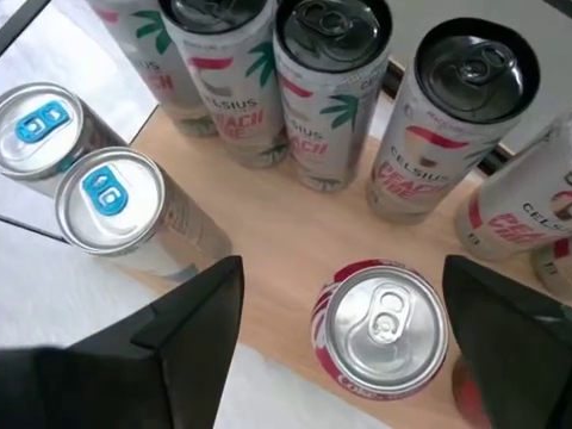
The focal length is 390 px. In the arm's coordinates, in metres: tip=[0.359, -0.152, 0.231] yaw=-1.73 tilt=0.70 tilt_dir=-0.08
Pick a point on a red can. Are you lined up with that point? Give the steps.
Red can: at (381, 324)
Going straight down, the gripper lands at: (341, 304)
Offset right in the image ~ 0.018 m
Offset up in the image ~ -0.009 m
Image right, in the arm's axes = (cos(yaw), sin(yaw)) = (cos(-1.73), sin(-1.73)) = (-0.159, -0.987)
Image up, in the arm's axes = (-sin(yaw), cos(yaw)) = (0.987, -0.159)
Move = offset right * image right + offset up * image up = 0.018 * (-0.159, -0.987) + (-0.009) * (0.987, -0.159) = (-0.012, -0.016) m
Target = tip + move = (0.359, -0.152) + (-0.012, -0.016) = (0.347, -0.168) m
Distance to move = sqrt((-0.012)**2 + (-0.016)**2) = 0.02000 m
Lined up (within 0.02 m)? 0.02000 >= 0.02, so no
